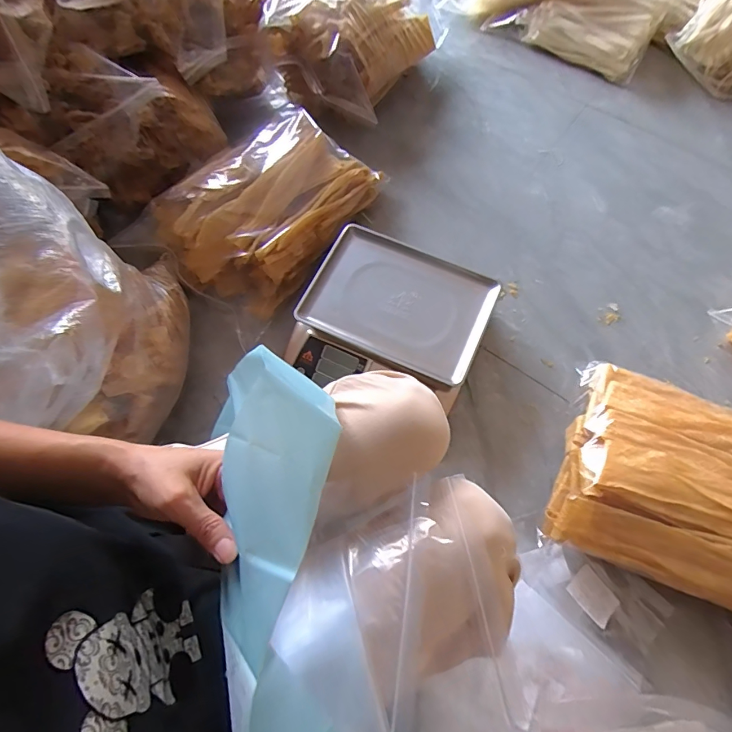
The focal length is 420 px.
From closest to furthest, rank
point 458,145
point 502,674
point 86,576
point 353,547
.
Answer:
point 86,576
point 353,547
point 502,674
point 458,145

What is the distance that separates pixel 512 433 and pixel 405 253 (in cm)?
40.6

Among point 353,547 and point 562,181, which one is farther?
point 562,181

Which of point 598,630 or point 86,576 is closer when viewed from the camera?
point 86,576

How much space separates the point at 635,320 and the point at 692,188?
40.4cm

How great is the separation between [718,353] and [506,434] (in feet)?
1.547

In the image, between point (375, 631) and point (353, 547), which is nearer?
point (375, 631)

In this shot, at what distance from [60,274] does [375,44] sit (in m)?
0.837

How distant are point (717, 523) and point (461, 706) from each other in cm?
45.1

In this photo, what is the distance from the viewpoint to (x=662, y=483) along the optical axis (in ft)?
2.002

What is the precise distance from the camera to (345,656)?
1.140ft

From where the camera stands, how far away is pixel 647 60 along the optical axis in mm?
1106

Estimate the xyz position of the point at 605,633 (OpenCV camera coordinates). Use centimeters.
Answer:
(37.8, 42.1, 66.5)

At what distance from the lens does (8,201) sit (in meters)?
0.445

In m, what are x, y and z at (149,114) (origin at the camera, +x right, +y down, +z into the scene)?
(-0.416, -0.481, 0.809)

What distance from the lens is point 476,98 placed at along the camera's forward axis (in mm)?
1068

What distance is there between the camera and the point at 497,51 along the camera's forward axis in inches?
44.63

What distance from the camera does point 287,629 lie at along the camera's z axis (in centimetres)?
38.2

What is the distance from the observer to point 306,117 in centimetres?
86.2

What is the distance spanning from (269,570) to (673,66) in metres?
1.513

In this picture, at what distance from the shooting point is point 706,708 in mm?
596

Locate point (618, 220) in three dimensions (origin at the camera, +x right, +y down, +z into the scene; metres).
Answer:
(0.583, -0.335, 0.973)

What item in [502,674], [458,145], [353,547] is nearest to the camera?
[353,547]
